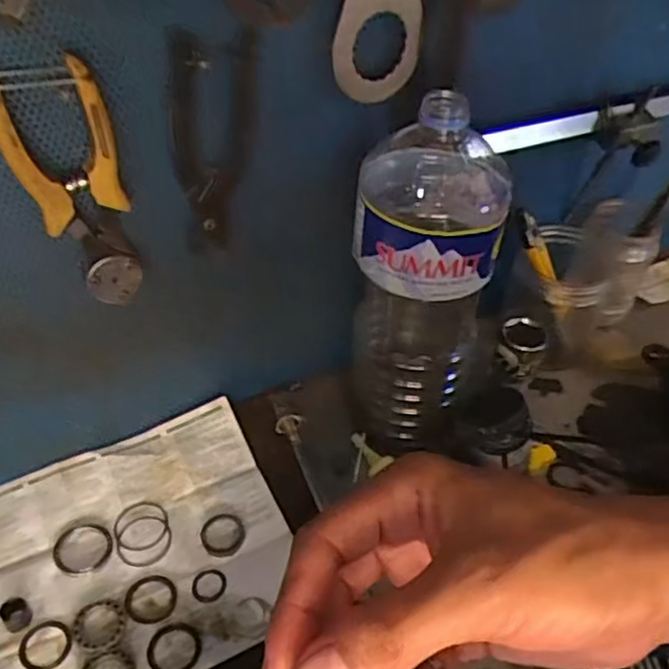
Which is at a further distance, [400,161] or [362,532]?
[400,161]

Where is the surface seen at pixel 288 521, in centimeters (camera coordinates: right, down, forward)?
(-3.7, 15.1, 54.2)

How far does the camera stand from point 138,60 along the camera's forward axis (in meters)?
0.40

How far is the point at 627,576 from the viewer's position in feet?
0.70

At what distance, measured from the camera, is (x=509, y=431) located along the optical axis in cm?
53.9

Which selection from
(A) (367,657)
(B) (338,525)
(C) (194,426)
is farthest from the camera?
(C) (194,426)

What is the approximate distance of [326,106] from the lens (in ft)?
1.52

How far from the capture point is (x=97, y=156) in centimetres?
40.1

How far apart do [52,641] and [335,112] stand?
416 millimetres

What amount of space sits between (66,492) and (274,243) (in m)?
0.26

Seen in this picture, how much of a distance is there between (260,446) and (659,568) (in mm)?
411

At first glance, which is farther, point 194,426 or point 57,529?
point 194,426

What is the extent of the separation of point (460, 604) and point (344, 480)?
38.8cm

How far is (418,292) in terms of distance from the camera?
461 millimetres

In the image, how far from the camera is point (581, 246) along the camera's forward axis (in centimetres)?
68.2

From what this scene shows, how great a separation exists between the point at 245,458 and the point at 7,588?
0.20 metres

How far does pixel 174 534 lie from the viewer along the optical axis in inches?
20.86

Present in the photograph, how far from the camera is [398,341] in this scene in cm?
63.3

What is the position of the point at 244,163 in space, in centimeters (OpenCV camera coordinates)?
(-6.2, -11.8, 46.6)

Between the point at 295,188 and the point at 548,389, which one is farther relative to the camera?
the point at 548,389

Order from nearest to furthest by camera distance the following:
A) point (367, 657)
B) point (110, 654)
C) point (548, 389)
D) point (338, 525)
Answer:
point (367, 657) → point (338, 525) → point (110, 654) → point (548, 389)

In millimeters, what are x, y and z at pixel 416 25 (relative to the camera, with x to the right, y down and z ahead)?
(56, -210, 458)

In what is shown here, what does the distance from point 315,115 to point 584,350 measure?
38.8cm
